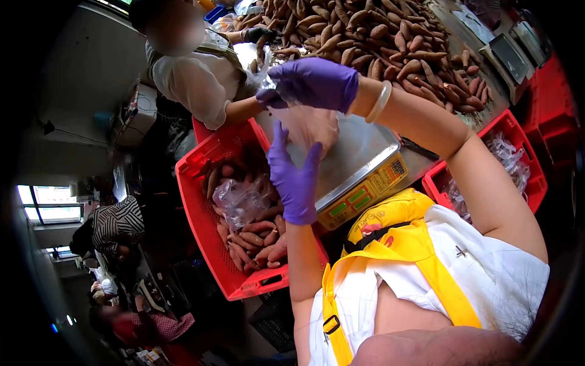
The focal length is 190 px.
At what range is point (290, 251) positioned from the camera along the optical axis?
347 millimetres

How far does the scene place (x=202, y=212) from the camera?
29.19 inches

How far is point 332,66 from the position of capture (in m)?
0.199

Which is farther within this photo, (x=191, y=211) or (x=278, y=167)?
(x=191, y=211)

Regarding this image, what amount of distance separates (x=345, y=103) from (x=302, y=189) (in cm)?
14.7

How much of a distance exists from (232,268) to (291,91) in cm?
74.9

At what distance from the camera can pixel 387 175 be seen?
541mm

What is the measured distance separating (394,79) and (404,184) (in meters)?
0.385

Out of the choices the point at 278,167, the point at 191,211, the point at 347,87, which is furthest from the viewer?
the point at 191,211

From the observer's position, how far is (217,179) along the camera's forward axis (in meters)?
0.774

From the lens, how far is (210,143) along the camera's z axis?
0.712m

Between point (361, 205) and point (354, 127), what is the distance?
24.5cm

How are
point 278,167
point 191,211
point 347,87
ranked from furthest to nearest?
point 191,211 → point 278,167 → point 347,87

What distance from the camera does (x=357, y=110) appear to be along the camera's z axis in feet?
0.744

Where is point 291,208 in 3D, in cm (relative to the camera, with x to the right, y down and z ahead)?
(-2.0, 4.3, 31.3)

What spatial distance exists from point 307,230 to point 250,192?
41.8cm

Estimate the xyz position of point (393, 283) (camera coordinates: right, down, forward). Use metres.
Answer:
(0.111, 0.122, 0.184)

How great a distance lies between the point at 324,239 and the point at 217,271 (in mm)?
448

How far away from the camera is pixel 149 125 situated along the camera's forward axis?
122.3 cm

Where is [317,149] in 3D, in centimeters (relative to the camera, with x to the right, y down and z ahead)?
(2.3, -5.3, 29.2)

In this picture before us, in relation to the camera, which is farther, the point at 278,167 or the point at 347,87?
the point at 278,167

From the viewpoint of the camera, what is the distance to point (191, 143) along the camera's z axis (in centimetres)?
163.2
